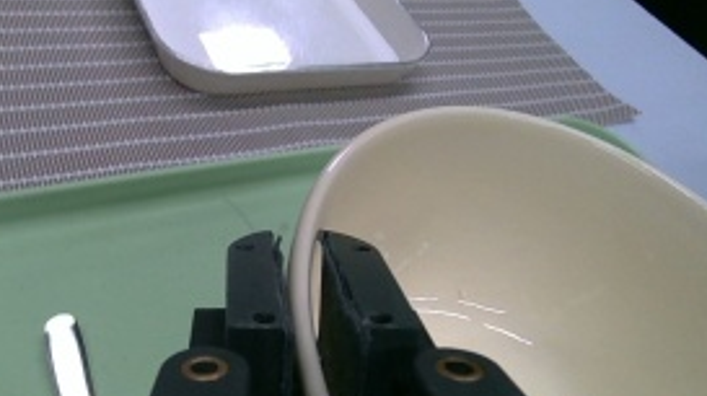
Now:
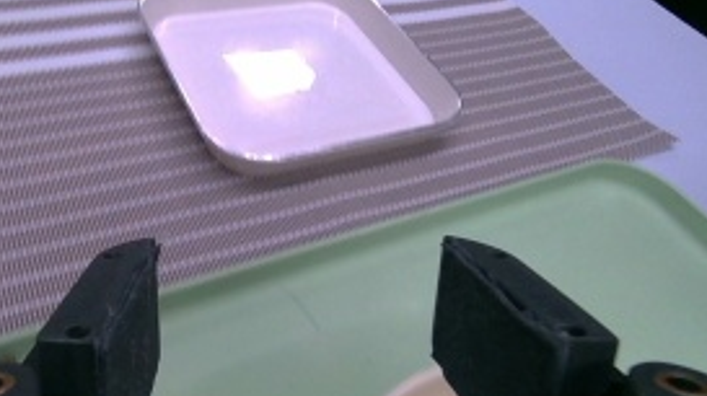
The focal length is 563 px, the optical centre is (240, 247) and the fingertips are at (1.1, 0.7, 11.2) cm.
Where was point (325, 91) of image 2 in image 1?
[290, 23]
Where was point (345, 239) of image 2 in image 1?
[297, 155]
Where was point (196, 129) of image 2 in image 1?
[150, 43]
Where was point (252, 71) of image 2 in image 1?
out of view
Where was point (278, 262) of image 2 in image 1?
[223, 170]
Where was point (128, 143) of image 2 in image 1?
[76, 48]
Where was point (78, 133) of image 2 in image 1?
[23, 31]
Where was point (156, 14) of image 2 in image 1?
out of view
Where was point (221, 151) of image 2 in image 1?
[174, 59]
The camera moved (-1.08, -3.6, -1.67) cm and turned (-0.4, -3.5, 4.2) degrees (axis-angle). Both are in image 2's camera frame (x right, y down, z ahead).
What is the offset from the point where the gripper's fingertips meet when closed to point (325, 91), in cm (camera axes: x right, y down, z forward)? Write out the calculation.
Match in image 1: (290, 23)
Lens distortion: small
With the camera's turn undone = (290, 23) rotated by (0.4, 3.5, -4.2) degrees = (308, 13)
Parallax in y = 13 − 91 = -78 px
Pixels from centre = 13 − 247 = -234 px
Depth = (focal length × move down − pixels from centre × move ahead) / parallax = (563 × (-3.6) − (-234) × (-1.67)) / (-78) = (-2026.8 − 390.78) / (-78) = -2417.58 / (-78) = 31.0 cm
Right of the camera = (x − centre x) × depth / focal length = (325 − 240) × 31.0 / 563 = 4.7 cm
Down from the camera = (y − centre y) × depth / focal length = (91 − 247) × 31.0 / 563 = -8.6 cm
Offset = (right, down, depth) − fingertips = (4.7, -8.6, 31.0) − (1.1, 0.7, 11.2) = (3.6, -9.3, 19.8) cm
Between the fingers? no
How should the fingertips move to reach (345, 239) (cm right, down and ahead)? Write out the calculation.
Match in image 1: (297, 155)
Lens distortion: small
With the camera's turn undone = (297, 155) rotated by (0.4, 3.5, -4.2) degrees = (325, 145)
Parallax in y = 145 − 239 = -94 px
Pixels from centre = 145 − 247 = -102 px
Depth = (focal length × move down − pixels from centre × move ahead) / parallax = (563 × (-3.6) − (-102) × (-1.67)) / (-94) = (-2026.8 − 170.34) / (-94) = -2197.14 / (-94) = 23.4 cm
Right of the camera = (x − centre x) × depth / focal length = (345 − 240) × 23.4 / 563 = 4.4 cm
Down from the camera = (y − centre y) × depth / focal length = (239 − 247) × 23.4 / 563 = -0.3 cm
Offset = (right, down, depth) − fingertips = (4.4, -0.3, 23.4) − (1.1, 0.7, 11.2) = (3.3, -1.0, 12.2) cm
Between the fingers? no
